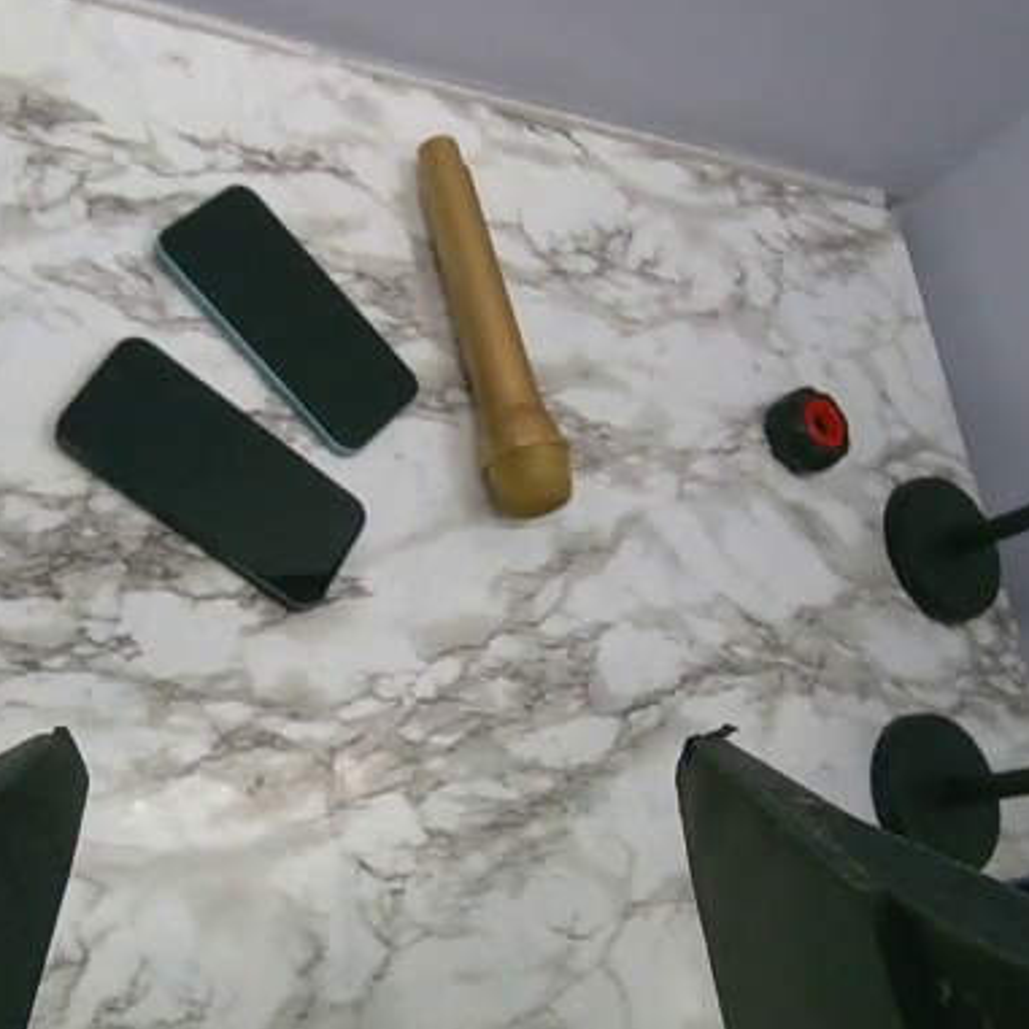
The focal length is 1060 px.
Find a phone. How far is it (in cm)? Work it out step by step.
Location: (149, 428)
Endpoints: (88, 383), (336, 569)
Span in the image = sqrt((336 - 88)^2 + (569 - 383)^2) = 310 px
Actual span ≈ 14.5 cm
Depth = focal length * actual span / span in the image = 1060 * 14.5 / 310 = 49.6 cm
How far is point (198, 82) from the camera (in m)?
0.57
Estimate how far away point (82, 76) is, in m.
0.54
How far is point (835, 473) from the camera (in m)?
0.75
